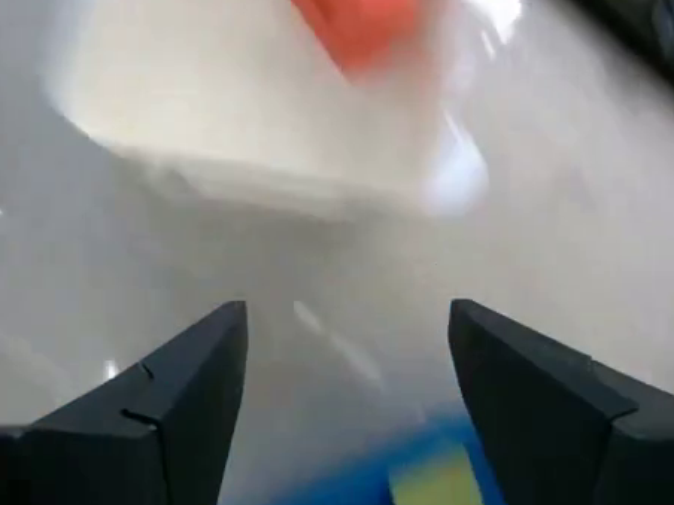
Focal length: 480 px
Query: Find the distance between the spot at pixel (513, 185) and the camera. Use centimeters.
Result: 25.2
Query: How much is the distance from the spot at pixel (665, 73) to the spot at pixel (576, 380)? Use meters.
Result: 0.286
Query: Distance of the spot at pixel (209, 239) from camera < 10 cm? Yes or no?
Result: no
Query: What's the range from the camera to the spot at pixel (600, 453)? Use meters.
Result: 0.065
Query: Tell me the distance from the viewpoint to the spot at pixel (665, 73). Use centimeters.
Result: 28.1
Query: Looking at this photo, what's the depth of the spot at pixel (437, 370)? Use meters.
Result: 0.227
